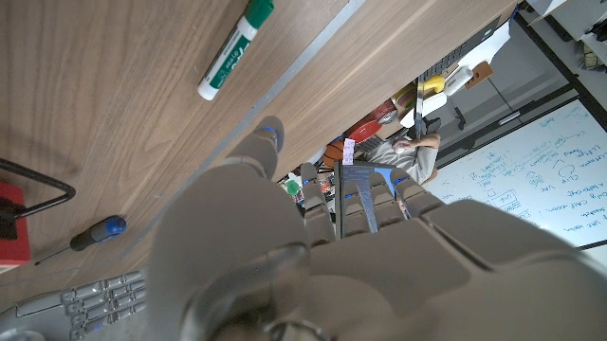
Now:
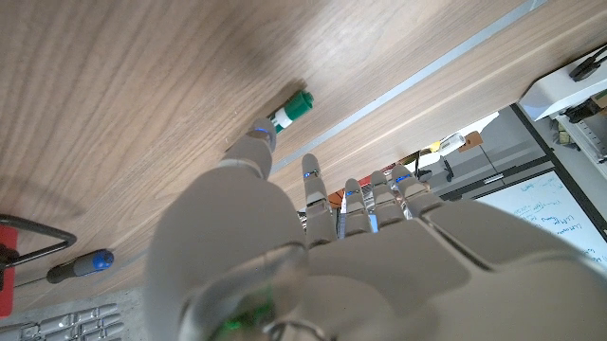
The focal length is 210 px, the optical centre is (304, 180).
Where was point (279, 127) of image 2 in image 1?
[243, 39]
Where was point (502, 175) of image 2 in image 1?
[518, 113]
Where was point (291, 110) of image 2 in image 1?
[252, 15]
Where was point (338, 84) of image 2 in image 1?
out of view
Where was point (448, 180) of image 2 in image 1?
[460, 128]
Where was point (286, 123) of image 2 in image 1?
[251, 34]
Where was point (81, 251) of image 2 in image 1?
[94, 218]
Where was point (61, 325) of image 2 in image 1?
[94, 290]
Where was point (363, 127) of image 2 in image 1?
[344, 45]
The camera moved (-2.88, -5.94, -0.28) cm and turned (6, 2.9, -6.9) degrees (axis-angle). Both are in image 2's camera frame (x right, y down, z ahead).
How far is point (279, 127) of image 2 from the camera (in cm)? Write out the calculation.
Match in image 1: (243, 39)
Lens distortion: small, but non-square pixels can throw off triangulation
Depth: about 21.3 cm
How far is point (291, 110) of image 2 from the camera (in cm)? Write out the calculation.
Match in image 1: (252, 15)
Lens distortion: small, but non-square pixels can throw off triangulation
Depth: about 20.3 cm
